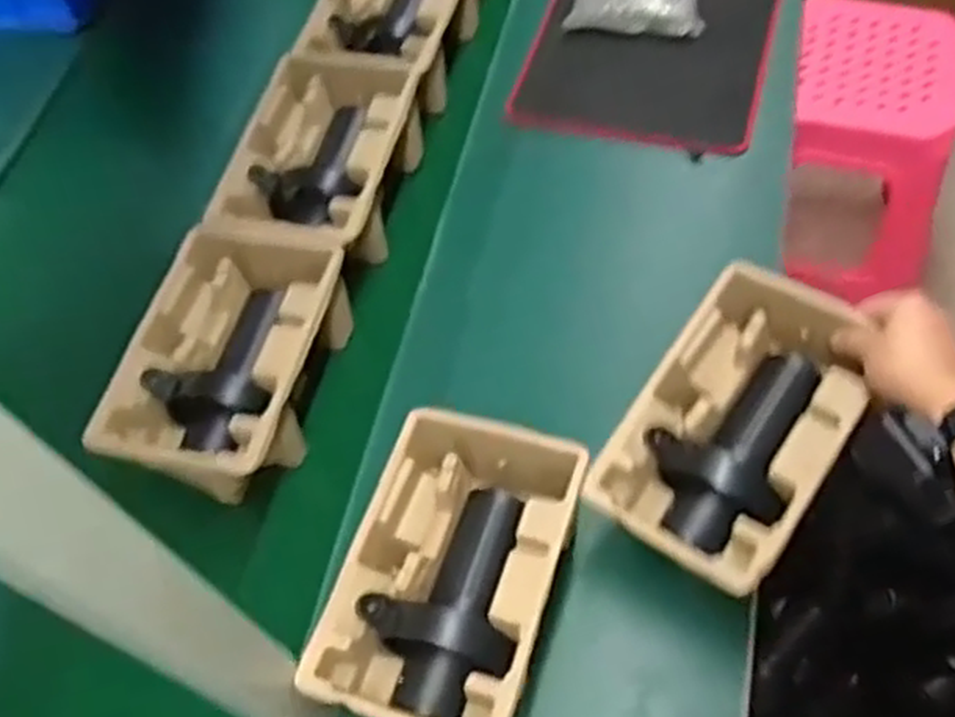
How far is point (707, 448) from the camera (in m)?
0.633
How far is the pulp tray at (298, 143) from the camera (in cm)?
89.3
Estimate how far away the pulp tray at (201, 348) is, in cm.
79.3
